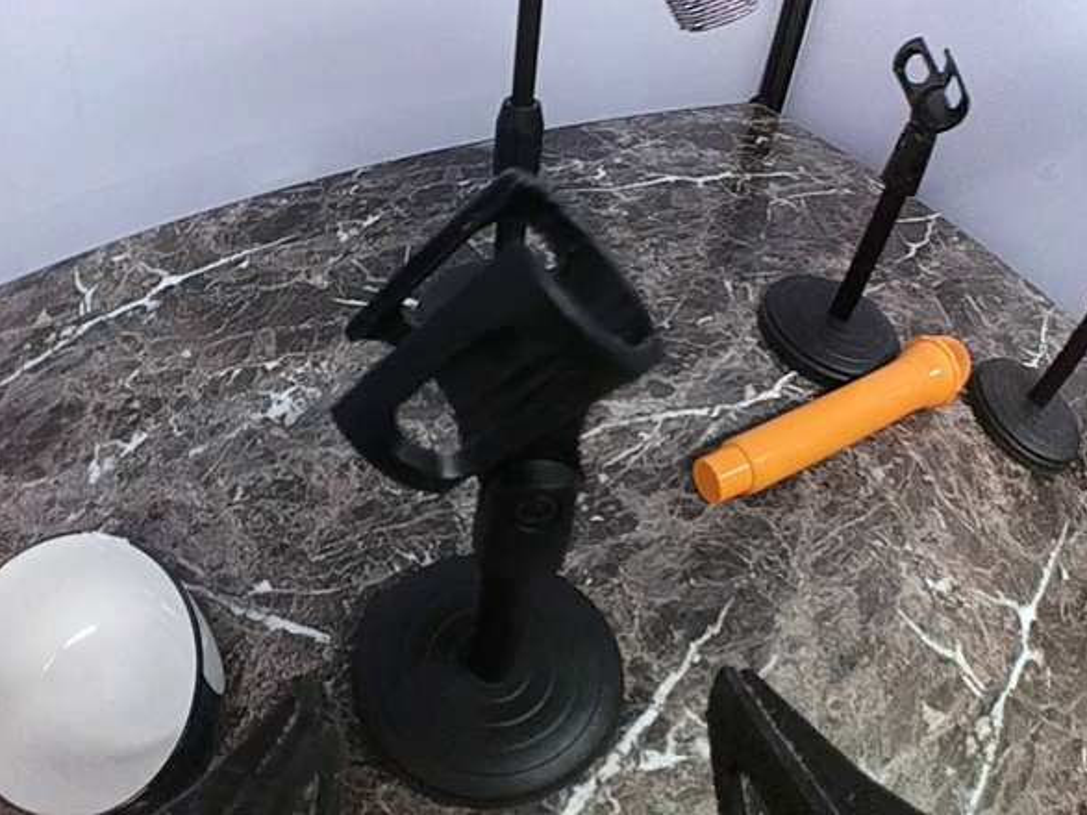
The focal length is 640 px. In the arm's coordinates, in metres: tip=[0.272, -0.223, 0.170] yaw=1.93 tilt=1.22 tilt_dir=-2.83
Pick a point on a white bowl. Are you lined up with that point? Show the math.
White bowl: at (87, 680)
Spot straight below the gripper: below the image
Error right in the image ≈ -0.161 m
Error up in the image ≈ 0.026 m
Image right, in the arm's axes = (cos(yaw), sin(yaw)) = (cos(1.93), sin(1.93)) = (-0.352, 0.936)
Image up, in the arm's axes = (-sin(yaw), cos(yaw)) = (-0.936, -0.352)
Move = error right × image right + error up × image up = -0.161 × (-0.352, 0.936) + 0.026 × (-0.936, -0.352) = (0.032, -0.160) m
Goal = tip + move = (0.272, -0.223) + (0.032, -0.160) = (0.304, -0.383) m
Length of the move = √(0.032² + (-0.160)²) = 0.163 m
Lined up (within 0.02 m)? 0.163 ≥ 0.02, so no
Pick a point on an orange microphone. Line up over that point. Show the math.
Orange microphone: at (930, 371)
Spot straight below the gripper: below the image
Error right in the image ≈ 0.276 m
Error up in the image ≈ 0.220 m
Image right, in the arm's axes = (cos(yaw), sin(yaw)) = (cos(1.93), sin(1.93)) = (-0.352, 0.936)
Image up, in the arm's axes = (-sin(yaw), cos(yaw)) = (-0.936, -0.352)
Move = error right × image right + error up × image up = 0.276 × (-0.352, 0.936) + 0.220 × (-0.936, -0.352) = (-0.303, 0.181) m
Goal = tip + move = (0.272, -0.223) + (-0.303, 0.181) = (-0.031, -0.042) m
Length of the move = √((-0.303)² + 0.181²) = 0.353 m
Lined up before moving (within 0.02 m)? 0.353 ≥ 0.02, so no
